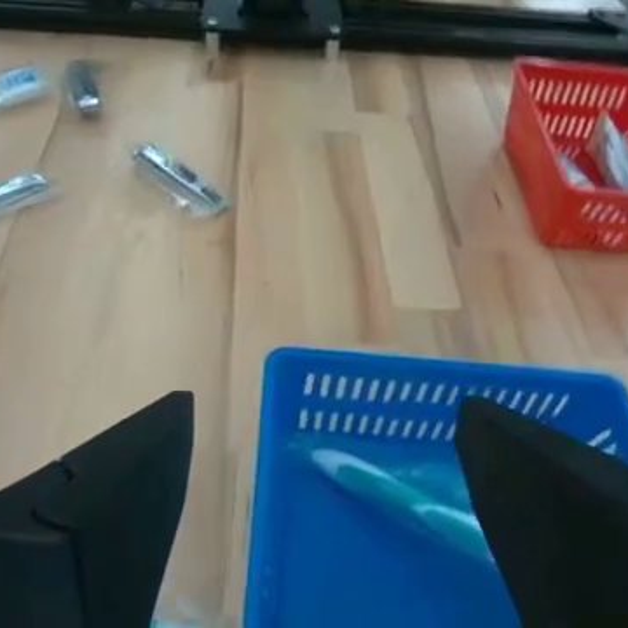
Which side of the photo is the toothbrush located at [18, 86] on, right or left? left
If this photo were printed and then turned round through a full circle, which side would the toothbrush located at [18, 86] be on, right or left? left
